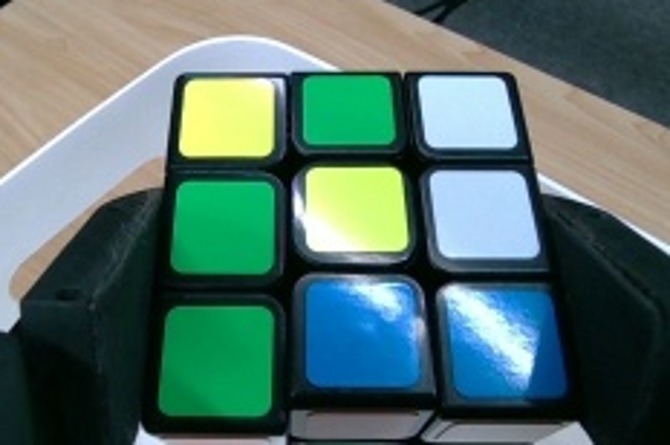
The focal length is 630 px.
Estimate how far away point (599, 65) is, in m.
1.279
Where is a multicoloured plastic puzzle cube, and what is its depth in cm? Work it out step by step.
Position in the image: (359, 330)
Edges: (157, 274), (553, 274)
Apparent size = 553 - 157 = 396 px
Physical size ≈ 5.5 cm
Distance = focal length · physical size / apparent size = 630 · 5.5 / 396 = 8.8 cm
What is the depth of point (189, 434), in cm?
7.9
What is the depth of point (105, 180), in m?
0.244
